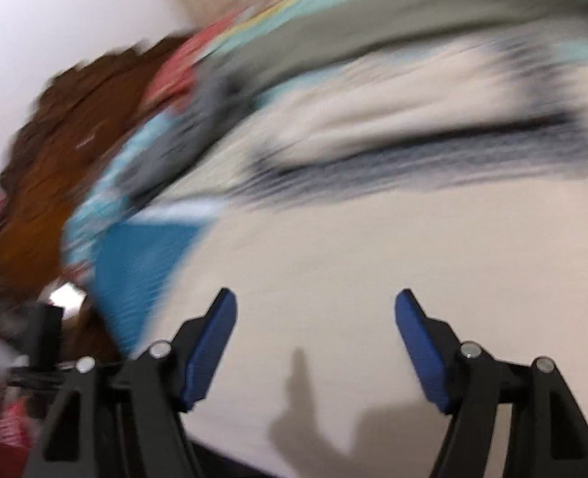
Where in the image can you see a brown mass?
(56, 166)

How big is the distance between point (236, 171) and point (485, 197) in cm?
32.0

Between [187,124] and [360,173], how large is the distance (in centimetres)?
47.4

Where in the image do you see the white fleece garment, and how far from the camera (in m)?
(401, 257), 0.174 m

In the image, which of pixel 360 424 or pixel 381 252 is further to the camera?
pixel 381 252

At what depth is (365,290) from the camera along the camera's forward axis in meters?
0.173

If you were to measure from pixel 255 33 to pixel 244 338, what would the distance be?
0.838 m

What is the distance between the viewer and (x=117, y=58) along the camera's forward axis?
922 mm

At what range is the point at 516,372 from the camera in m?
0.059

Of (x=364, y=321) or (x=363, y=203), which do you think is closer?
(x=364, y=321)

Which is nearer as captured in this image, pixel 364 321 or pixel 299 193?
pixel 364 321

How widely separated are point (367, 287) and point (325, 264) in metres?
0.040

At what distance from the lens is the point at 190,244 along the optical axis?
0.323 metres

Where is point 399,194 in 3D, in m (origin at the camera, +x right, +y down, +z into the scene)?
(0.083, -0.035, 0.206)

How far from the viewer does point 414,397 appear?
11.7 centimetres

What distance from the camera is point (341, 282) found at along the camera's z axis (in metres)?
0.186

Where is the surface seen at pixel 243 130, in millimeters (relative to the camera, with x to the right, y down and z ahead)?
(-104, -215, 522)

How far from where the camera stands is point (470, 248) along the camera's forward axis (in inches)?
5.90

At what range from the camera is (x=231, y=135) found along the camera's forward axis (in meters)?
0.549
